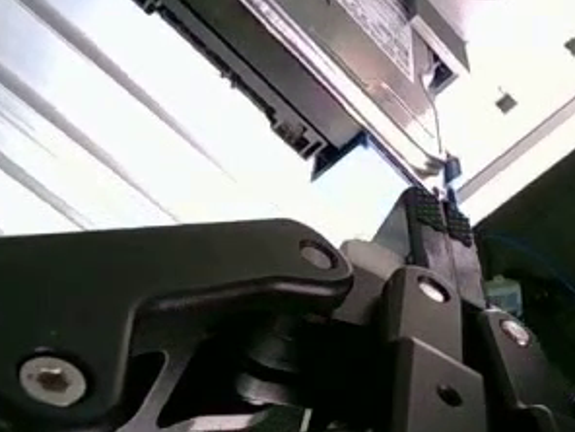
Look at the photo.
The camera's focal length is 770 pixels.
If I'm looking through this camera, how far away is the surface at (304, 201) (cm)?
The depth is 39.6 centimetres.

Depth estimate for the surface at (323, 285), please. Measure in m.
Approximately 0.111 metres.

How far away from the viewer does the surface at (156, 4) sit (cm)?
Somewhere near 19.4 centimetres.

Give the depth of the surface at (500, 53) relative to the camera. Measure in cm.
It's 34.2 centimetres away.

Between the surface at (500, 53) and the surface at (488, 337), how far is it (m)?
Straight line: 0.250 metres.

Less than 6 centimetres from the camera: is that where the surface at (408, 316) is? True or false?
False

